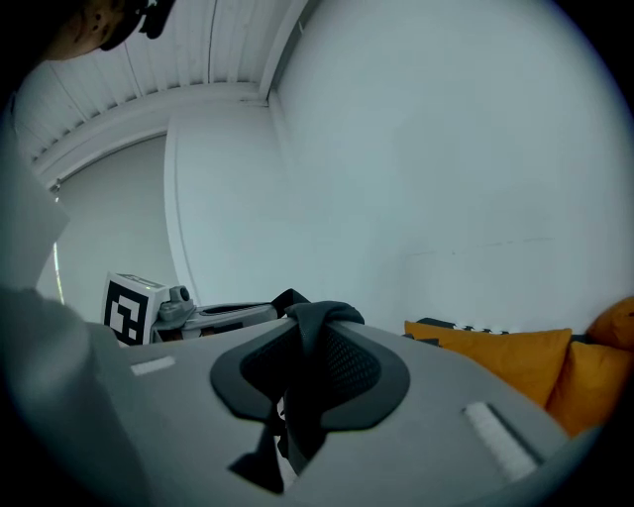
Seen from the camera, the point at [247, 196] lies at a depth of 113.9cm.
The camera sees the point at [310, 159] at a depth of 99.2cm.
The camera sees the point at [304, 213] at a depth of 121.9cm.
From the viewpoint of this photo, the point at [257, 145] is 118.3cm away.
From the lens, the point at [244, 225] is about 112.0cm away.
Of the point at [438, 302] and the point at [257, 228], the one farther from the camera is the point at [257, 228].
